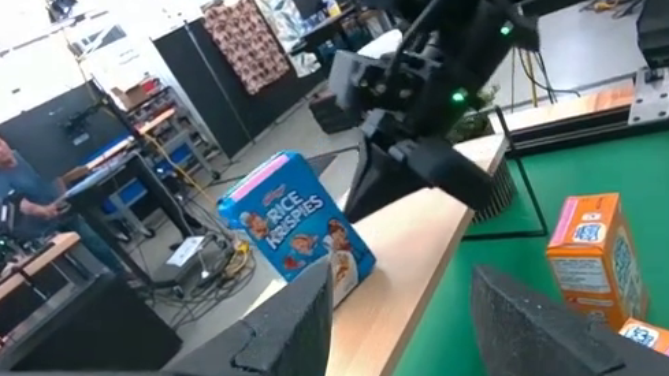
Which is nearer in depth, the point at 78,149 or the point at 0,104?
the point at 78,149
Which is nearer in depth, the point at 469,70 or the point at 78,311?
the point at 469,70
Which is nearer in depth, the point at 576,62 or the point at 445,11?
the point at 445,11
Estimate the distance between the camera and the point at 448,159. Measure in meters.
approximately 0.29m
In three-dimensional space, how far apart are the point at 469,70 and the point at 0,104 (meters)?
approximately 5.21m
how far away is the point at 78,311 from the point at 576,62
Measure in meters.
approximately 3.35m
